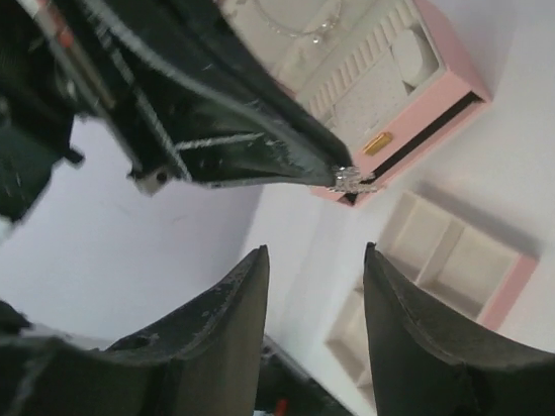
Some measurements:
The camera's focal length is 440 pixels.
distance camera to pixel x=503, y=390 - 4 cm
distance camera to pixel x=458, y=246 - 44 cm
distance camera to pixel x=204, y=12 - 19 cm
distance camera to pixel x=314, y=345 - 60 cm
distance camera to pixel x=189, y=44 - 18 cm
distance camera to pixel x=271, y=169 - 20 cm
